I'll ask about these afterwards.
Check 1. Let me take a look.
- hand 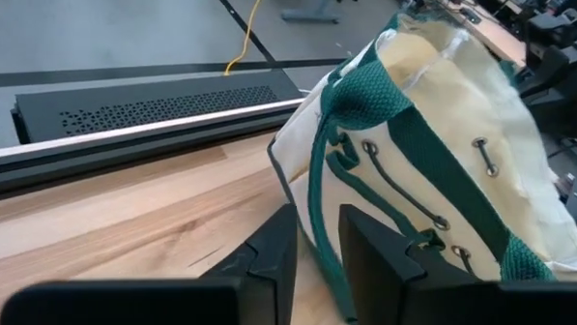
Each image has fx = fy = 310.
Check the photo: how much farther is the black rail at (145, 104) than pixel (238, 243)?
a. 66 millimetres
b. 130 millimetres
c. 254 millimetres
c
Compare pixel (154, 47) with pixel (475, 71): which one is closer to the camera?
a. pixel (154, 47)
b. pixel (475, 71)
b
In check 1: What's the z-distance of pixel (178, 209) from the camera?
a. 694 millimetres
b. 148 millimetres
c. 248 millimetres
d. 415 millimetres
c
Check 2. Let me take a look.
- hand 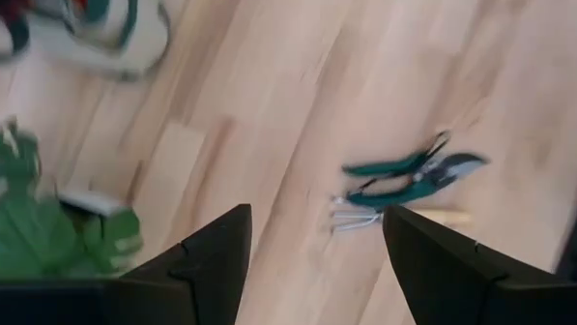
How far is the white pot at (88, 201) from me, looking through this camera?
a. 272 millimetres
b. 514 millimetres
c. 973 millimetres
a
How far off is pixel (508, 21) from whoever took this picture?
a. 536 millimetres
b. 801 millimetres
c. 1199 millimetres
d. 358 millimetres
d
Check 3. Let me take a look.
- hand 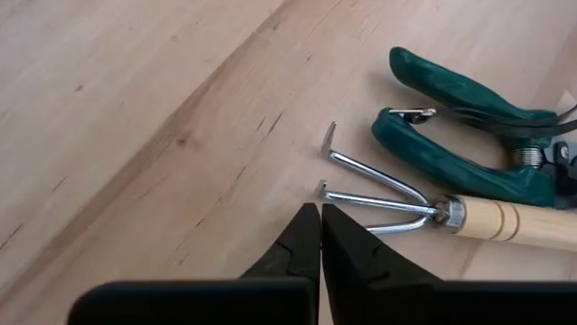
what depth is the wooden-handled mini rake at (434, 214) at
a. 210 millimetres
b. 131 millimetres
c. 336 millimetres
b
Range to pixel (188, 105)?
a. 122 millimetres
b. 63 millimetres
a
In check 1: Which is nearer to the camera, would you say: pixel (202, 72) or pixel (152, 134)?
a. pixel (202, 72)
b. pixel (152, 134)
b
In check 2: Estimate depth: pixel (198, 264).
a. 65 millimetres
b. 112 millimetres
a
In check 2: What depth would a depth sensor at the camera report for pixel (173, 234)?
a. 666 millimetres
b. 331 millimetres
b
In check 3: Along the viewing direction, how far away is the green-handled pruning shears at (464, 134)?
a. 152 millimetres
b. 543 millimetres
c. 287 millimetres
a
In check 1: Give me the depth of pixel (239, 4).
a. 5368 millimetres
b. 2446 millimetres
b
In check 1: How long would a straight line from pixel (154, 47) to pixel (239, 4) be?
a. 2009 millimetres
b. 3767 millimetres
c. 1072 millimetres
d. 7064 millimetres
c
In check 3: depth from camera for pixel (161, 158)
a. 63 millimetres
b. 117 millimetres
b
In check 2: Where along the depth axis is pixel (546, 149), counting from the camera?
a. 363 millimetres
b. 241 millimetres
a
